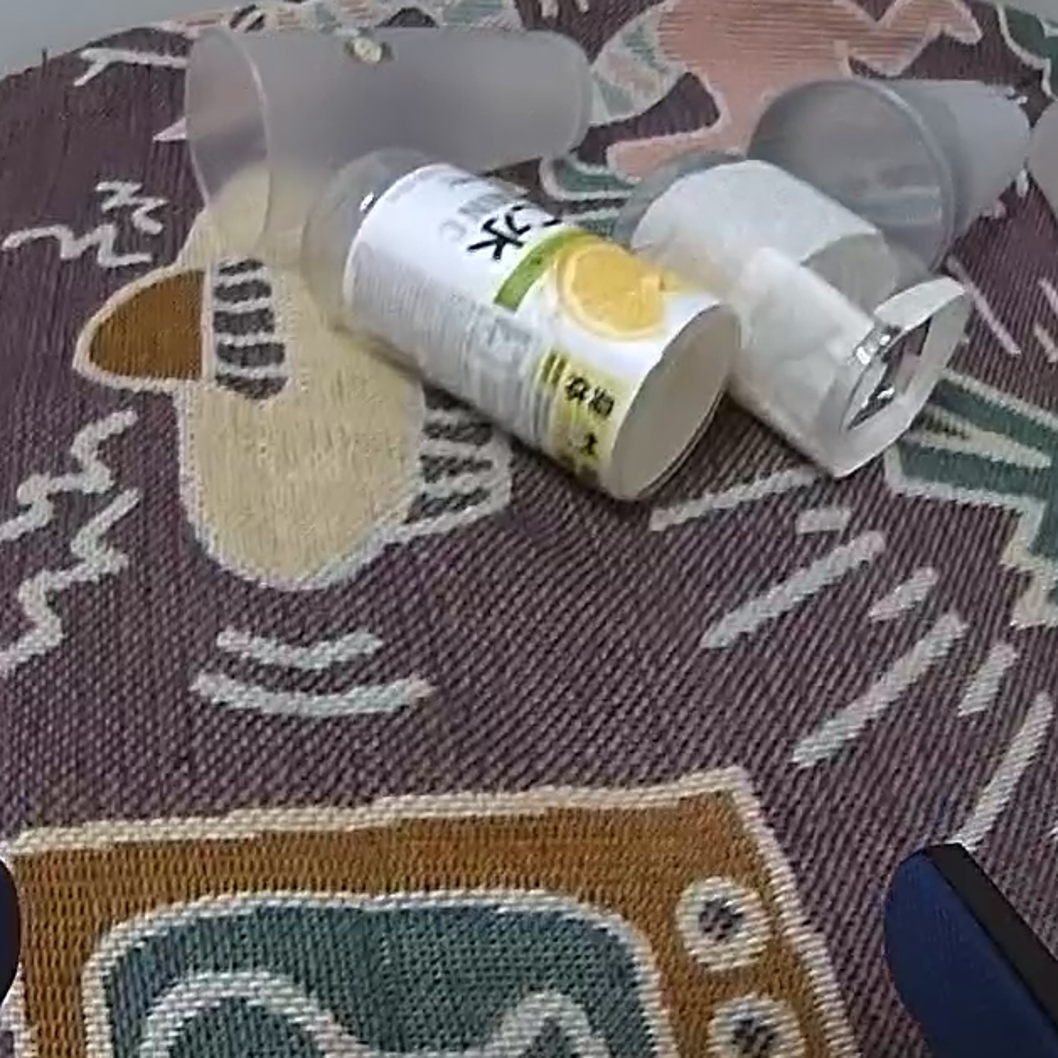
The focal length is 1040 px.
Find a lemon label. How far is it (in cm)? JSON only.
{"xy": [539, 324], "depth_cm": 27.2}
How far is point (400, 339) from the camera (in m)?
0.31
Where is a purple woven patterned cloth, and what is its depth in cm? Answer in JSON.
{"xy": [438, 728], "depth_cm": 25.3}
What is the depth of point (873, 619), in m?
0.28
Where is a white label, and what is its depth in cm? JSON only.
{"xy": [792, 307], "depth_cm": 28.0}
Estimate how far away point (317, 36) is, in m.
0.35
